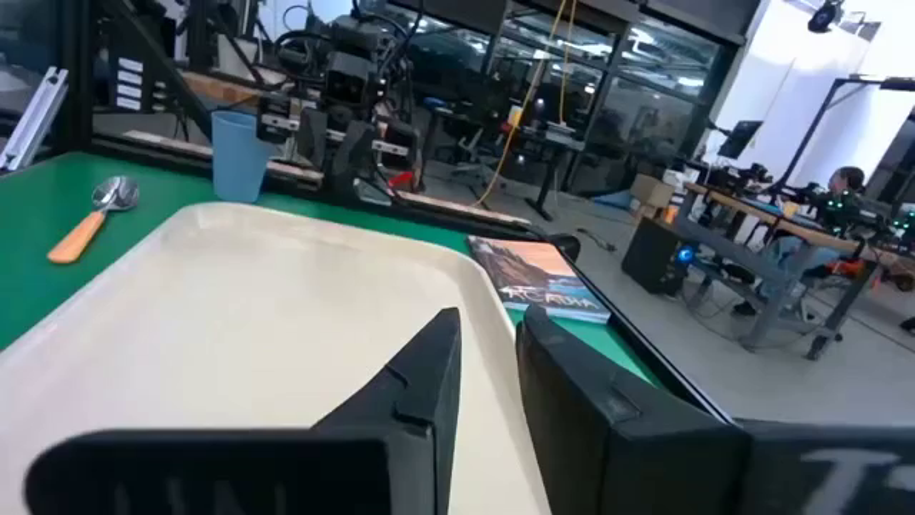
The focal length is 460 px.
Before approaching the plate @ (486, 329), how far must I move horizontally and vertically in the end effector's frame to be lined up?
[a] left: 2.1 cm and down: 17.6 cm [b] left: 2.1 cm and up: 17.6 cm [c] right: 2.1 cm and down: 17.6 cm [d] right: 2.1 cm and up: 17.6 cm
c
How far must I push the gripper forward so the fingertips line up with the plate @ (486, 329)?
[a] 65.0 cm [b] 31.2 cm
b
